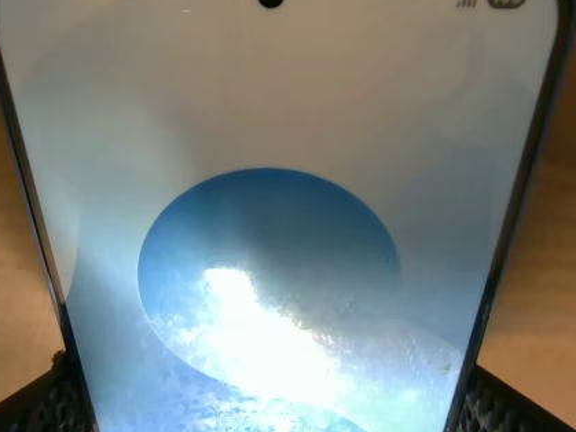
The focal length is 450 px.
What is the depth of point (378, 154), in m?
0.063
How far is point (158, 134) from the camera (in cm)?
6.3
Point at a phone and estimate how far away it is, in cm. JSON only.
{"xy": [275, 134], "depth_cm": 6.3}
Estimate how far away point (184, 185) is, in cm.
6.6
